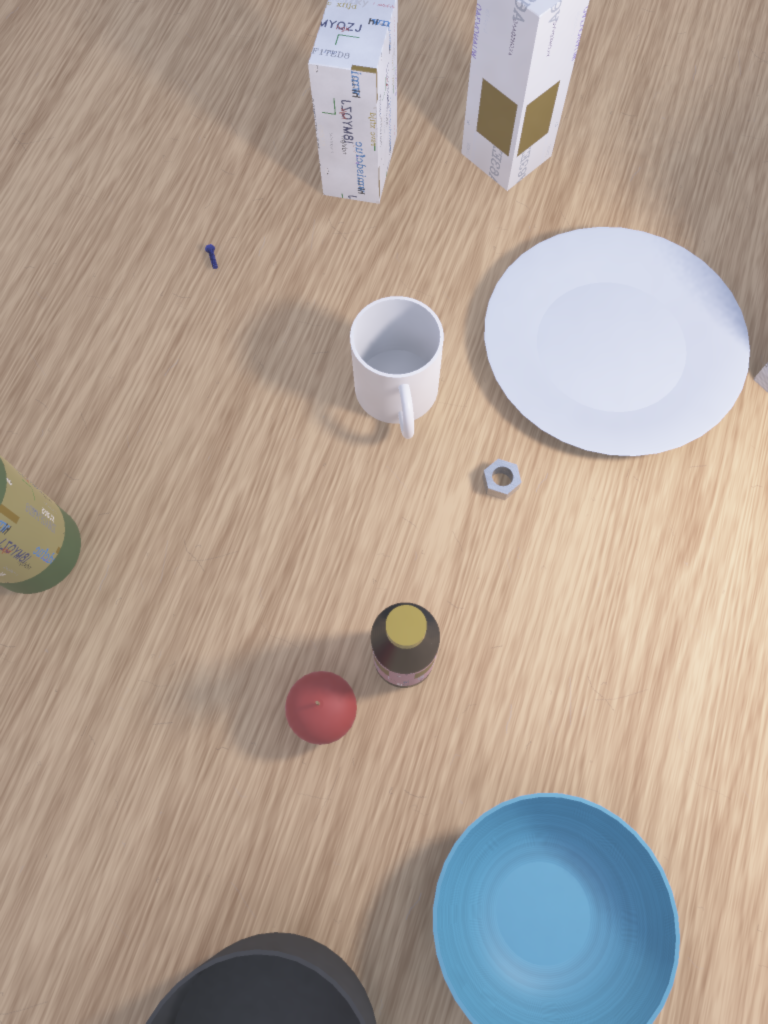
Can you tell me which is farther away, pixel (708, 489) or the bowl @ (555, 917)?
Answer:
pixel (708, 489)
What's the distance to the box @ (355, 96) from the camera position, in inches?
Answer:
around 29.8 inches
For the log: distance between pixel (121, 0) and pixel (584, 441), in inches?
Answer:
around 31.6 inches
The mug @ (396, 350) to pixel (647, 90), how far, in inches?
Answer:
around 17.9 inches
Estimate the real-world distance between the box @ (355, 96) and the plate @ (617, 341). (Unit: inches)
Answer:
around 13.7 inches
